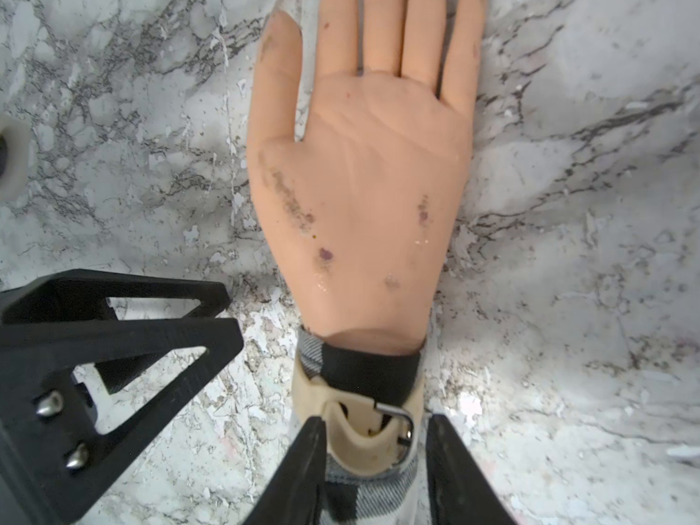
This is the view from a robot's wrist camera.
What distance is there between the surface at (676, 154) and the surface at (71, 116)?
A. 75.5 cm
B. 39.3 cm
B
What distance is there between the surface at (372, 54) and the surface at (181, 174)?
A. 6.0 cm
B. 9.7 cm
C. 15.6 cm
C
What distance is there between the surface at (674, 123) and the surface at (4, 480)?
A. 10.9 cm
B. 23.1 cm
B
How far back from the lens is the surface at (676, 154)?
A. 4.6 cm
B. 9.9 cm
B
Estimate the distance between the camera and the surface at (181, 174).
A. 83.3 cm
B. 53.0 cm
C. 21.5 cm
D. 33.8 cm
C
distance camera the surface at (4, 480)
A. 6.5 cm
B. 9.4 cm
B
